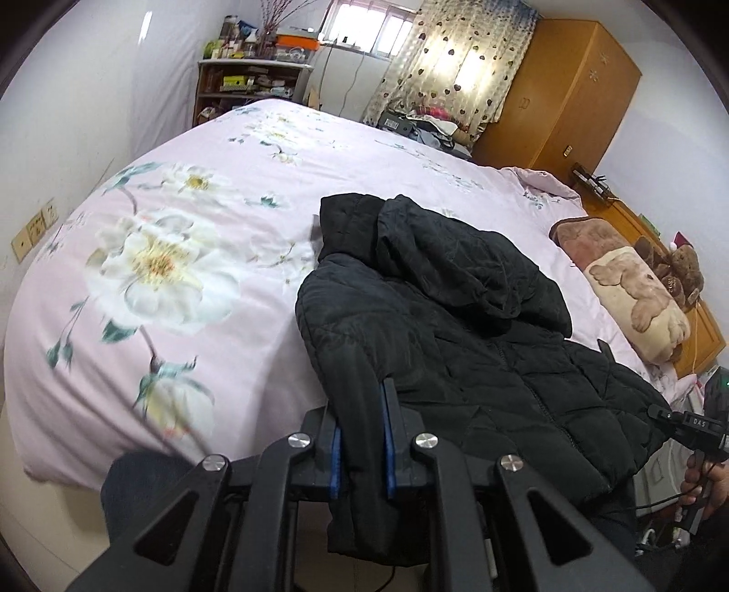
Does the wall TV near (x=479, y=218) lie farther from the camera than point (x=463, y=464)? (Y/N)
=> not in frame
